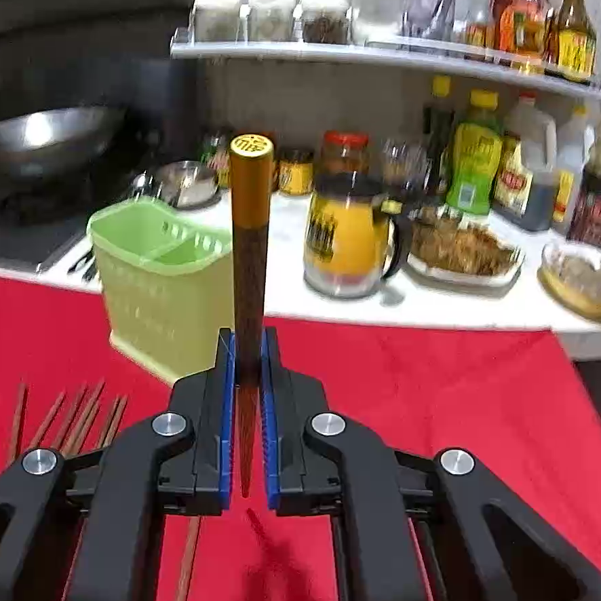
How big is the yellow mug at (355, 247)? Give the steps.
Physical size ≈ 14.7 cm
Edge pixels: (348, 296), (367, 176)
Size in pixels = sqrt((367 - 348)^2 + (296 - 176)^2) = 121 px
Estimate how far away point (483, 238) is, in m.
0.58
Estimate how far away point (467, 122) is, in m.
0.69
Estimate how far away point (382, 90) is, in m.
0.74
